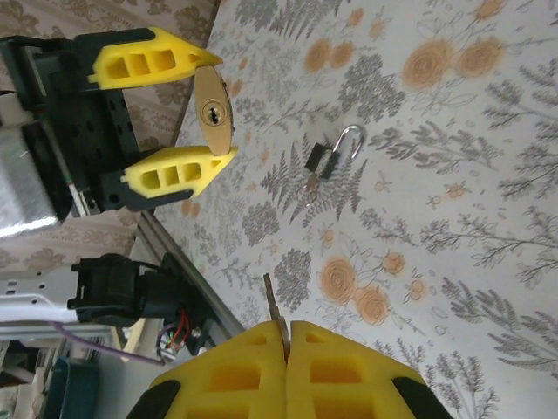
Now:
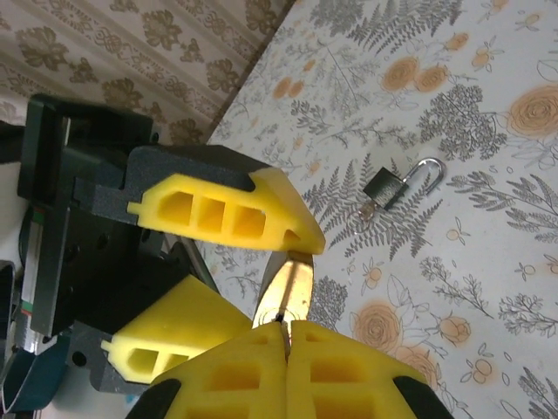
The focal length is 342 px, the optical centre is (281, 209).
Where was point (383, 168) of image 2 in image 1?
[316, 144]
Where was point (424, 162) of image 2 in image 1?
[347, 130]
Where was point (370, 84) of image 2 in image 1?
[296, 70]
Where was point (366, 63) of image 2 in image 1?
[289, 51]
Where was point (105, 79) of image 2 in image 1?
hidden
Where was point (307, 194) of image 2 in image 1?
[264, 181]
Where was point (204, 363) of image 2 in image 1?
on the gripper
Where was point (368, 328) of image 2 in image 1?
[331, 281]
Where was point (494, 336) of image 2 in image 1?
[421, 260]
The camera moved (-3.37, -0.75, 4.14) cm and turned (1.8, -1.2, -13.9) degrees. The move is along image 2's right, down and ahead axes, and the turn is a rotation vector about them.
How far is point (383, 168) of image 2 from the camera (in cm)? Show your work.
Match in image 1: (316, 144)
Lens distortion: small
Without the rotation = (316, 144) rotated by (-1.8, 1.2, 13.9) degrees = (336, 166)
Parallax in x = 336 - 383 = -47 px
Pixels from centre = 336 - 281 = 55 px
Depth = (focal length * move right - pixels from centre * move ahead) / parallax = (342 * (-3.37) - 55 * 4.14) / (-47) = (-1152.54 - 227.7) / (-47) = -1380.24 / (-47) = 29.4 cm
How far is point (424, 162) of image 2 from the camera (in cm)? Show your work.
Match in image 1: (347, 130)
Lens distortion: small
Without the rotation = (347, 130) rotated by (-1.8, 1.2, 13.9) degrees = (370, 160)
Parallax in x = 370 - 424 = -54 px
Pixels from centre = 370 - 281 = 89 px
Depth = (focal length * move right - pixels from centre * move ahead) / parallax = (342 * (-3.37) - 89 * 4.14) / (-54) = (-1152.54 - 368.46) / (-54) = -1521 / (-54) = 28.2 cm
